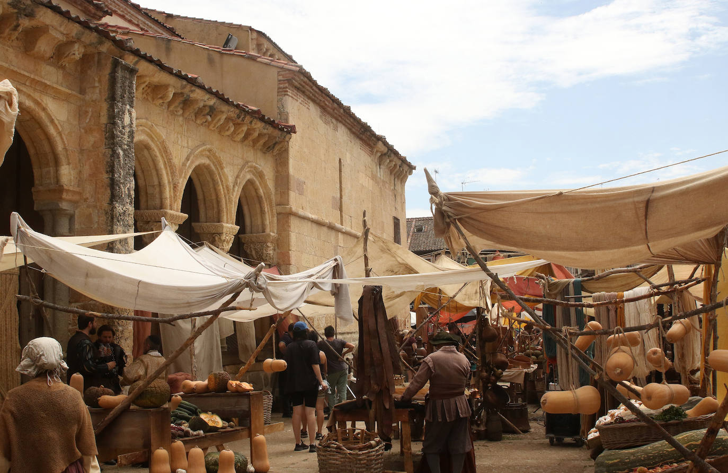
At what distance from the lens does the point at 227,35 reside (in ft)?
50.0

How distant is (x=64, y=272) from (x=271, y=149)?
7.82 m

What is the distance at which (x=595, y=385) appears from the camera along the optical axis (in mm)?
7211

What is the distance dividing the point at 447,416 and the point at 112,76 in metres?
5.87

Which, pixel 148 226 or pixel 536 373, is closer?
pixel 148 226

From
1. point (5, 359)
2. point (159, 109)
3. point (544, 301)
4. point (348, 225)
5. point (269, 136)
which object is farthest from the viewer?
point (348, 225)

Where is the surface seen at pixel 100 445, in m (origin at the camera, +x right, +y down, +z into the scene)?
(-2.19, 1.73, 5.64)

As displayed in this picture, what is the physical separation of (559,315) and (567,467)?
2.36 metres

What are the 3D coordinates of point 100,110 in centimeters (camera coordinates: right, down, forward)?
(-331, -159, 852)

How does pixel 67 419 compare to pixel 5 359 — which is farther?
pixel 5 359

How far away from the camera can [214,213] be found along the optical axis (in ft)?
37.9

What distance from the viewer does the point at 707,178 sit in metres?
3.84

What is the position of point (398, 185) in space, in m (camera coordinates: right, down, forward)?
(1.07, -1.59, 21.28)

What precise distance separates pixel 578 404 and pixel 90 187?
6.47 metres

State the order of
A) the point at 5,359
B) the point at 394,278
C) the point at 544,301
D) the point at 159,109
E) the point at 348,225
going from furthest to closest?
the point at 348,225, the point at 159,109, the point at 5,359, the point at 394,278, the point at 544,301

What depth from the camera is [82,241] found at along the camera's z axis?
656cm

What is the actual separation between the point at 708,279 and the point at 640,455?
5.59 feet

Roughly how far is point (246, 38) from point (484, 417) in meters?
9.90

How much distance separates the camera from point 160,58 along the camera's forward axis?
42.1ft

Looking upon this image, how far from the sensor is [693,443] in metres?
5.09

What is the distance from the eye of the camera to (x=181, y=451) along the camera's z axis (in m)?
5.73

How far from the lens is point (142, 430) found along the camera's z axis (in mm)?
5605

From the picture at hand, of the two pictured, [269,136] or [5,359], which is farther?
[269,136]
